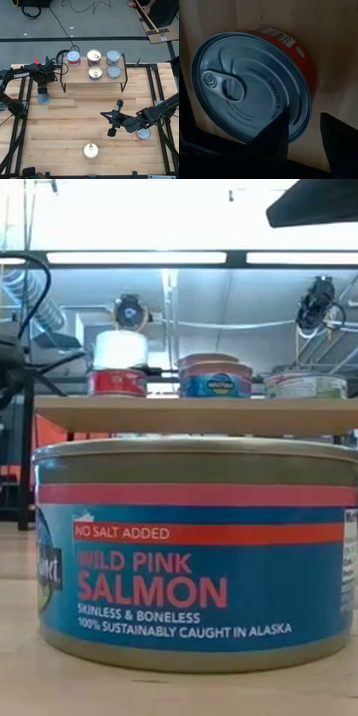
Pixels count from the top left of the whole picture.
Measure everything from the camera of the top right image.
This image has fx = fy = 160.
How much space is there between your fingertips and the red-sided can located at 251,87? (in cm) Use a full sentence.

Right now, the red-sided can located at 251,87 is 4.2 cm from the gripper tips.

